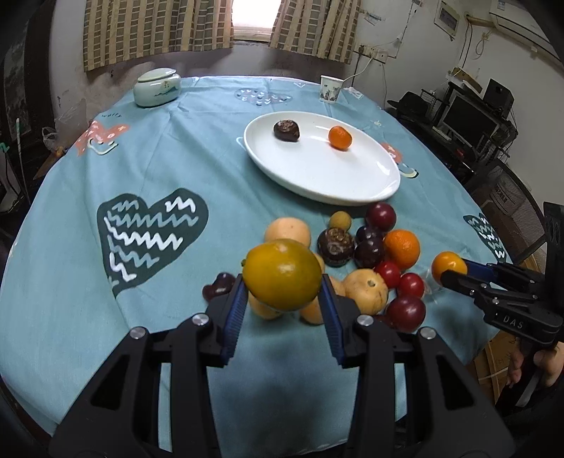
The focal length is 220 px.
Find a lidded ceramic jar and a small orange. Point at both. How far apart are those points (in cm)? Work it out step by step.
Lidded ceramic jar: at (157, 87), depth ≈ 38.7 cm
Small orange: at (340, 137), depth ≈ 35.0 cm
Gap in the image plane ≈ 44.6 cm
Depth gap = 38.7 - 35.0 = 3.7 cm
Straight-line distance = √(gap in the image plane² + depth gap²) = √(44.6² + 3.7²) = 44.8 cm
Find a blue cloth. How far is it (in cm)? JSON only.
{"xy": [159, 159], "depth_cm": 28.4}
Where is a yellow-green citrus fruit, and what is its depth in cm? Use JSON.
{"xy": [282, 275], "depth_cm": 9.8}
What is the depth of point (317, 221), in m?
0.253
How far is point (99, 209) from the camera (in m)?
0.189
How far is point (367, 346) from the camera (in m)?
0.064
